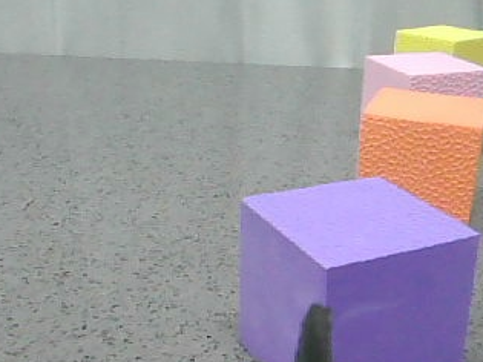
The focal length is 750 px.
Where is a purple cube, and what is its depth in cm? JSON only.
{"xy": [358, 247], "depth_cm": 23.1}
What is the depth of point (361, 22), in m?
0.744
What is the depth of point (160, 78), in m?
0.677
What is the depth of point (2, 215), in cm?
38.7
